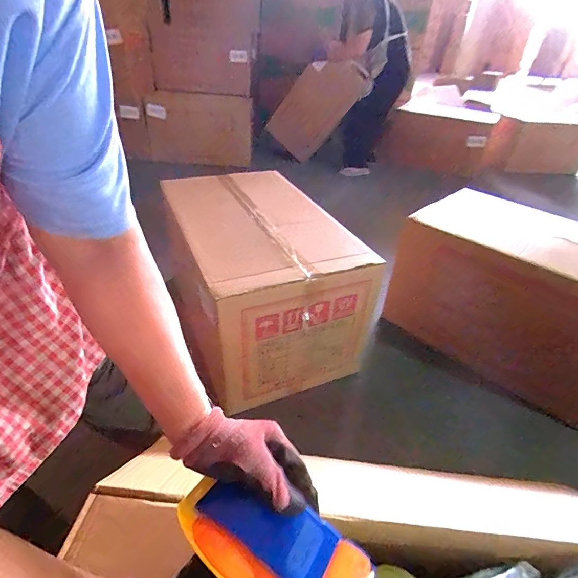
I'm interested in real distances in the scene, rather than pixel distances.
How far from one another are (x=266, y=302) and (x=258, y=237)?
26.0 cm

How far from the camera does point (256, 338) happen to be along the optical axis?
0.890m

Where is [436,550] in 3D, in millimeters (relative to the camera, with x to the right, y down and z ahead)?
(183, 323, 437)

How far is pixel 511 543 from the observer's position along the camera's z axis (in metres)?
0.428

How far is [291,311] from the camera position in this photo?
2.859 ft

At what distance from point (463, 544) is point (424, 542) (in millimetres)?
45

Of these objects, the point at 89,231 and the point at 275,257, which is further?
the point at 275,257

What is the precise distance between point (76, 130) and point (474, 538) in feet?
1.892

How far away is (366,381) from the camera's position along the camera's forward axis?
1.184m

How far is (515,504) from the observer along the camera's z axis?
575 mm

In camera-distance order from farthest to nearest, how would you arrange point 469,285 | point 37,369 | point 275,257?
point 469,285, point 275,257, point 37,369

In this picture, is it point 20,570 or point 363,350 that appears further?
point 363,350

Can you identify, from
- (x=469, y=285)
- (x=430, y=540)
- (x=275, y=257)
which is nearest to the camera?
(x=430, y=540)

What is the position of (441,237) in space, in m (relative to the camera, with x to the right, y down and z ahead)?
(0.471, -0.159, 1.113)

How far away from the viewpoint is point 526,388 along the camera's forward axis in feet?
3.438

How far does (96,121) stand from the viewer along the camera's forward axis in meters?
0.239

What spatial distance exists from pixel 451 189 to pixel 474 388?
0.655m

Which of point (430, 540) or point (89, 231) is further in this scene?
point (430, 540)

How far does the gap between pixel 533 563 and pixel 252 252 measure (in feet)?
2.535

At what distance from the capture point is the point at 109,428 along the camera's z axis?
715mm

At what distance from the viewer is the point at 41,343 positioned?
0.523 meters

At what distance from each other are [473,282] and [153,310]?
1.021 m

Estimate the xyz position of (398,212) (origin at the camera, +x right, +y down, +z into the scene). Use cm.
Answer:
(36.7, -25.7, 121.1)
